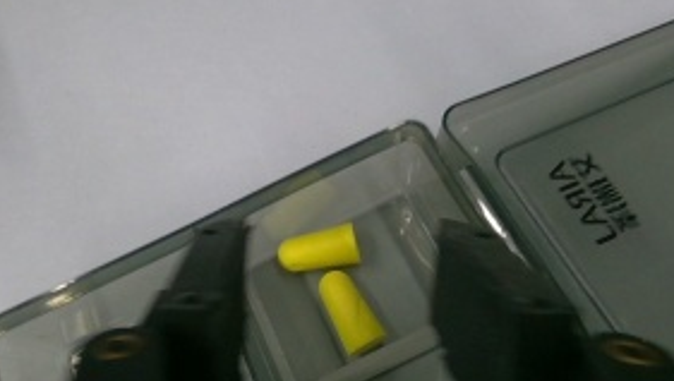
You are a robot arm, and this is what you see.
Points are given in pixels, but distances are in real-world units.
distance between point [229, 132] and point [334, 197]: 5.8 centimetres.
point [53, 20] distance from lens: 22.1 centimetres.
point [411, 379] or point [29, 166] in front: Point [411, 379].
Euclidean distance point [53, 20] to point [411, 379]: 20.7 centimetres.
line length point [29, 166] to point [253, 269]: 10.1 centimetres.
